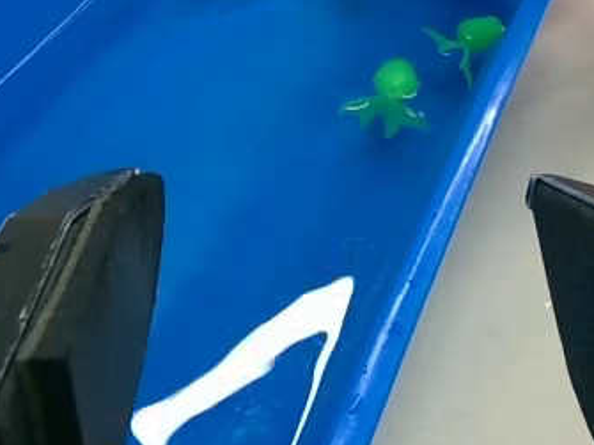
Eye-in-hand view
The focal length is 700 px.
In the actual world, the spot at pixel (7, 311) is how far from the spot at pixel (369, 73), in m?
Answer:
0.247
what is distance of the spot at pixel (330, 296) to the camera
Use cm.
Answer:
23.3
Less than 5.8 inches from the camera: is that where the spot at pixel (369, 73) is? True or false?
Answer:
false
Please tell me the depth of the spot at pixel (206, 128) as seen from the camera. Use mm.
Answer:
271
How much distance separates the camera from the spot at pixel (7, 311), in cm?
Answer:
6.3
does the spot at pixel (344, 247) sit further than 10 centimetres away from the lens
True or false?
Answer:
true
